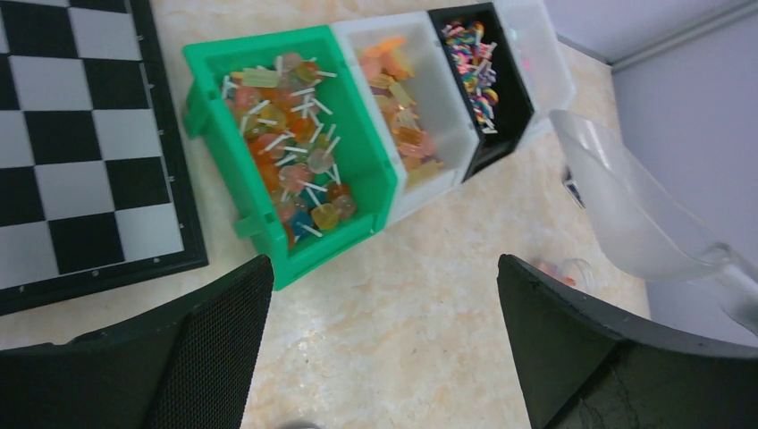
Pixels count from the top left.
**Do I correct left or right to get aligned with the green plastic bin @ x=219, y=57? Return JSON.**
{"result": "left"}

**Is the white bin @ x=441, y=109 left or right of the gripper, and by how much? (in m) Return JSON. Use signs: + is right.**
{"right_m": 0.058}

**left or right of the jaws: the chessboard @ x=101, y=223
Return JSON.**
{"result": "left"}

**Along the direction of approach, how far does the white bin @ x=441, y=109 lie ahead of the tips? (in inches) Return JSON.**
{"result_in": 10.5}

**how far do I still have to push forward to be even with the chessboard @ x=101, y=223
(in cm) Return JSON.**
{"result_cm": 7.8}

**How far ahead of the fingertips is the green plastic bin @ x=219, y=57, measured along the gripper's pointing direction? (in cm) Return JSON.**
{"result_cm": 16.9}

